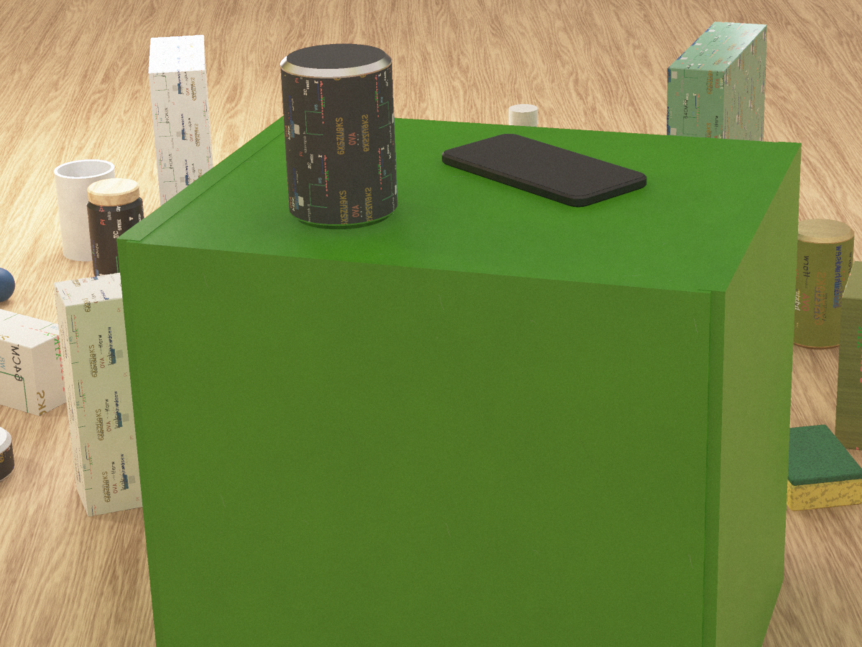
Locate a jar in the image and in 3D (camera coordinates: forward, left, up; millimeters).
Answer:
(111, 219), at (2244, 360, 117)

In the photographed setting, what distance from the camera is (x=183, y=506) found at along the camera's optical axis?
138.5 centimetres

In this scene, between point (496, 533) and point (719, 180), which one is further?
point (719, 180)

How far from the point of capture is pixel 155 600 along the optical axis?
1.429 m

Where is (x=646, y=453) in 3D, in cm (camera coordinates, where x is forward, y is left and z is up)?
(125.6, -13.6, -8.2)

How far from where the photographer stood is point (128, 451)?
1.742 metres

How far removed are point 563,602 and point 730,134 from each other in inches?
31.69

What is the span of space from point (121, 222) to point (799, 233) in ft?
2.492

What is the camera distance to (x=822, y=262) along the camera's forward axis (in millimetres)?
2003

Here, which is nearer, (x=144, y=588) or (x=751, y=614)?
(x=751, y=614)

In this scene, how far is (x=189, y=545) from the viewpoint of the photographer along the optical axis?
1.397 m

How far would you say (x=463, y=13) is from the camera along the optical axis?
344.1cm

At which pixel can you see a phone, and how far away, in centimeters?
(544, 170), 140.7 centimeters

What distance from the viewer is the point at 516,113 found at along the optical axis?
81.08 inches

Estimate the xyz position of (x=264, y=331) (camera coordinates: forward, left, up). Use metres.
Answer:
(1.311, 0.110, -0.005)

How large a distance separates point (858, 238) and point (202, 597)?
1.184 m

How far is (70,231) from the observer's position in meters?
2.344

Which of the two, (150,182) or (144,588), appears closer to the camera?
(144,588)

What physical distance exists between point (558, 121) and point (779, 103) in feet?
1.073
